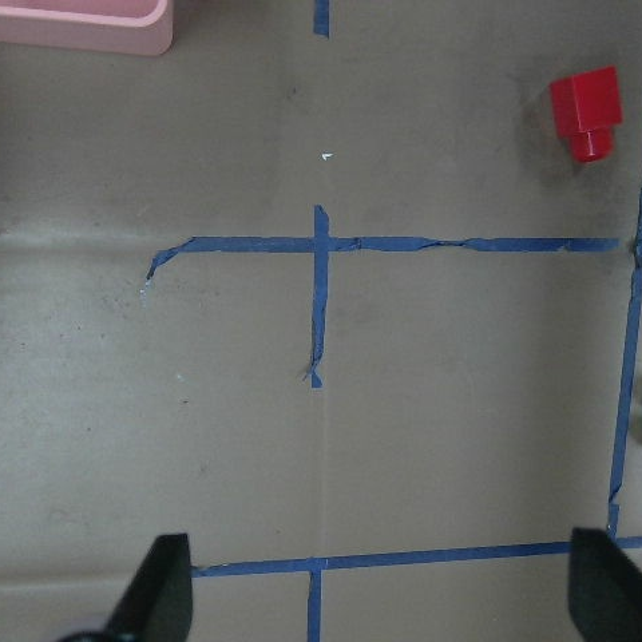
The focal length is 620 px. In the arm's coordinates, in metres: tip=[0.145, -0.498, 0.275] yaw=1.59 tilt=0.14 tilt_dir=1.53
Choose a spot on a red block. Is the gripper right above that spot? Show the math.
Red block: at (587, 106)
Spot straight below the gripper: (294, 357)
Gap right in the image ≈ 0.191 m
Gap up in the image ≈ 0.162 m
Image right, in the arm's axes = (cos(yaw), sin(yaw)) = (cos(1.59), sin(1.59)) = (-0.019, 1.000)
Image up, in the arm's axes = (-sin(yaw), cos(yaw)) = (-1.000, -0.019)
Move = gap right × image right + gap up × image up = 0.191 × (-0.019, 1.000) + 0.162 × (-1.000, -0.019) = (-0.166, 0.188) m
New position = tip + move = (0.145, -0.498) + (-0.166, 0.188) = (-0.021, -0.310) m
Distance to move = √((-0.166)² + 0.188²) = 0.251 m
Lined up (within 0.02 m)? 0.251 ≥ 0.02, so no
